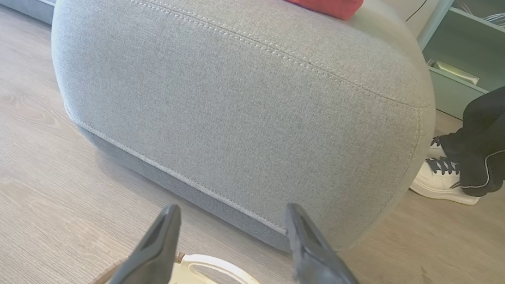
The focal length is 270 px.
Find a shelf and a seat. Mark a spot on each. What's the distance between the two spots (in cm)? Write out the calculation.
Shelf: pixel (482, 41), depth ≈ 121.2 cm
Seat: pixel (242, 101), depth ≈ 31.4 cm
Offset in the image plane ≈ 128.6 cm
Depth offset = 121.2 − 31.4 = 89.8 cm
Total distance = √(offset in the image plane² + depth offset²) = √(128.6² + 89.8²) = 156.9 cm
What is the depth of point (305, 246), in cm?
8.4
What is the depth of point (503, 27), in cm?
112.3
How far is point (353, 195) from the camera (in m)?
0.32
